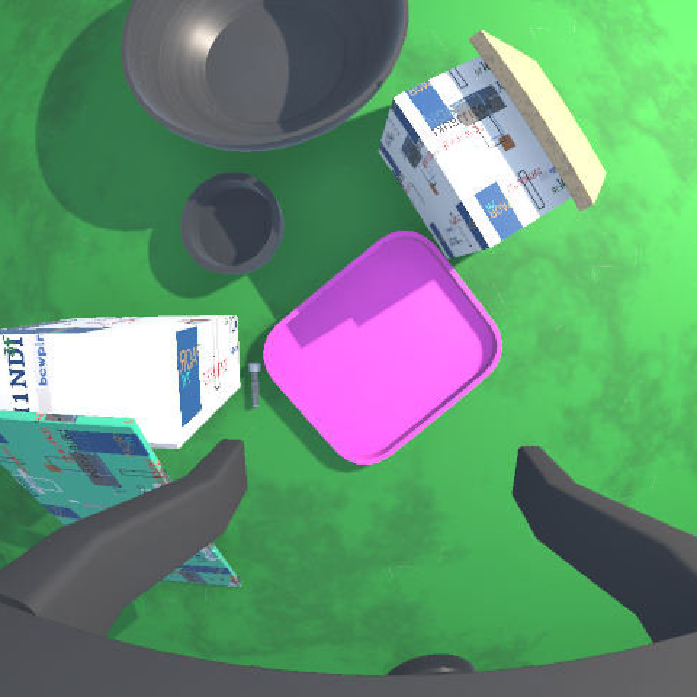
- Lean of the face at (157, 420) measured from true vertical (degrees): 90
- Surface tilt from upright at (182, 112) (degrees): 32
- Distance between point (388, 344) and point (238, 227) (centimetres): 12.0
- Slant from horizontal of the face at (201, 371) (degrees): 90
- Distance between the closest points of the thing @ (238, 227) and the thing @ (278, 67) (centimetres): 1.6
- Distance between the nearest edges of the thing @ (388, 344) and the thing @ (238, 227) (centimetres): 3.4
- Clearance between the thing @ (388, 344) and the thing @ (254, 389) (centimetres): 0.4
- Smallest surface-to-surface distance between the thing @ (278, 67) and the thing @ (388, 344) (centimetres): 7.2
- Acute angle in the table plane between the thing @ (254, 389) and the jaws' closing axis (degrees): 89
